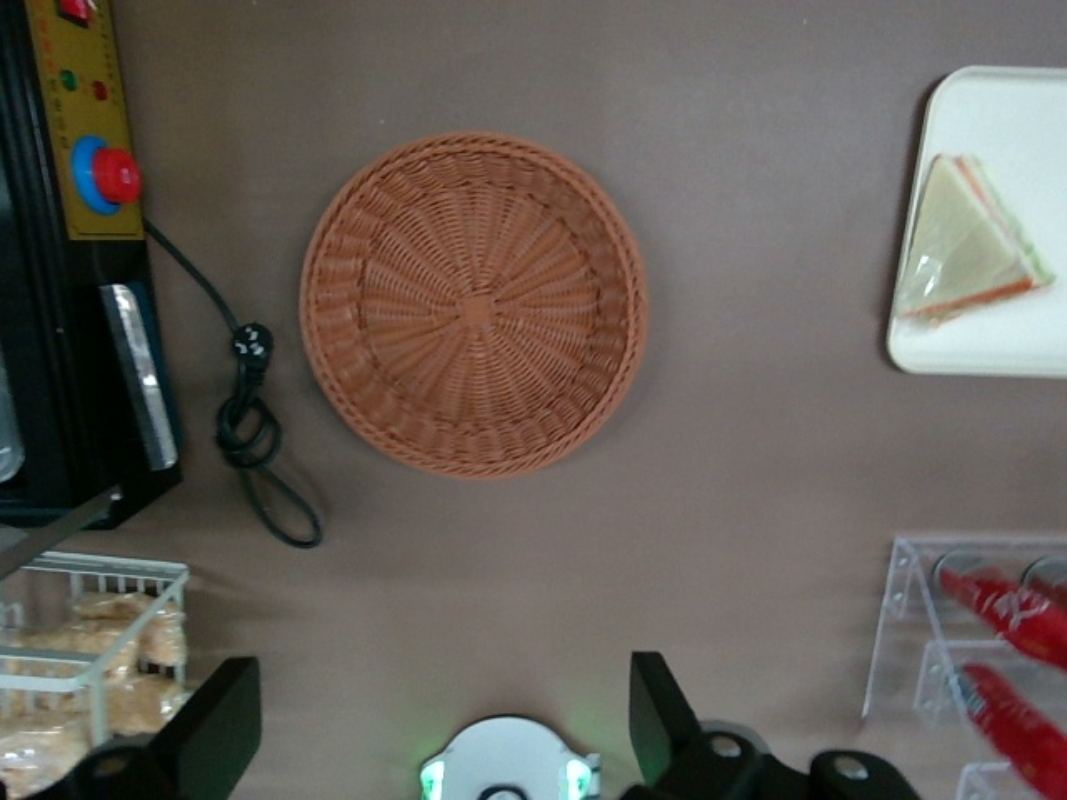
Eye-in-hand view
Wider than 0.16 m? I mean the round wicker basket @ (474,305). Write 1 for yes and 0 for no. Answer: 1
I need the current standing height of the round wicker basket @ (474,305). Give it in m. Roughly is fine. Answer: 0.05 m
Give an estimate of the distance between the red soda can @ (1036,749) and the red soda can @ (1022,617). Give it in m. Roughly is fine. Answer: 0.11 m
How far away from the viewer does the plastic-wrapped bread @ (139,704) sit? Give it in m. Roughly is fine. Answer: 0.64 m
